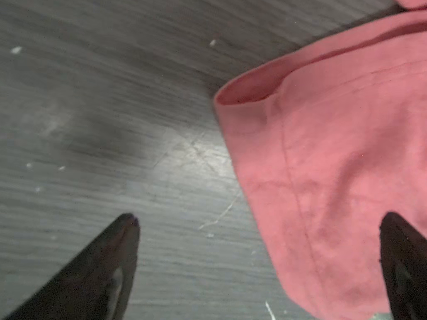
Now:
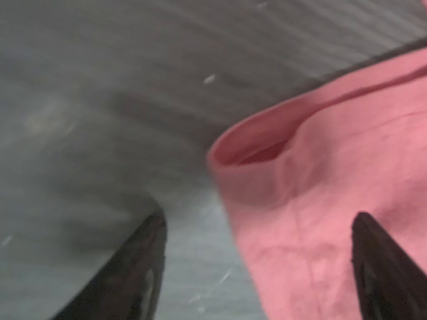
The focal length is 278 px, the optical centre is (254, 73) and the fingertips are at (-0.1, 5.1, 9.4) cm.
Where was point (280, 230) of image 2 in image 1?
[272, 168]
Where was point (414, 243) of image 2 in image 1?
[382, 178]
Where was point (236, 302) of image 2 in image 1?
[238, 230]
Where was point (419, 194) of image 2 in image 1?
[386, 139]
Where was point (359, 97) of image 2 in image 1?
[332, 57]
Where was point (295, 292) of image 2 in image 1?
[286, 220]
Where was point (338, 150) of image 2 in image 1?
[317, 101]
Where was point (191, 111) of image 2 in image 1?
[199, 68]
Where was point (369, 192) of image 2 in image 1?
[345, 138]
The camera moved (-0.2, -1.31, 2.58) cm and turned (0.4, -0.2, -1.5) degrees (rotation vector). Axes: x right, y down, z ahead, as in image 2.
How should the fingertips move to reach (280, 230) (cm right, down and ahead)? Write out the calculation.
Same point in image 1: (272, 168)
Lens distortion: small
Corrected for the turn = (272, 168) rotated by (-0.4, 0.2, 1.5) degrees = (270, 171)
Parallax in y = 171 - 230 = -59 px
Pixels from centre = 171 - 73 = 98 px
Depth = (focal length * move down - pixels from centre * move ahead) / parallax = (278 * (-1.31) - 98 * 2.58) / (-59) = (-364.18 - 252.84) / (-59) = -617.02 / (-59) = 10.5 cm
Right of the camera ≈ 1.0 cm
Down from the camera ≈ 5.6 cm
From the fingertips = (right, down, depth) - fingertips = (1.0, 5.6, 10.5) - (-0.1, 5.1, 9.4) = (1.1, 0.5, 1.1) cm
Between the fingers? maybe
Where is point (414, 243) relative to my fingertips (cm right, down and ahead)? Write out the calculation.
Same point in image 1: (382, 178)
Lens distortion: small
Corrected for the turn = (382, 178) rotated by (-0.4, 0.2, 1.5) degrees = (381, 184)
Parallax in y = 184 - 243 = -59 px
Pixels from centre = 184 - 73 = 111 px
Depth = (focal length * move down - pixels from centre * move ahead) / parallax = (278 * (-1.31) - 111 * 2.58) / (-59) = (-364.18 - 286.38) / (-59) = -650.56 / (-59) = 11.0 cm
Right of the camera ≈ 6.3 cm
Down from the camera ≈ 6.3 cm
From the fingertips = (right, down, depth) - fingertips = (6.3, 6.3, 11.0) - (-0.1, 5.1, 9.4) = (6.4, 1.2, 1.6) cm
Between the fingers? no
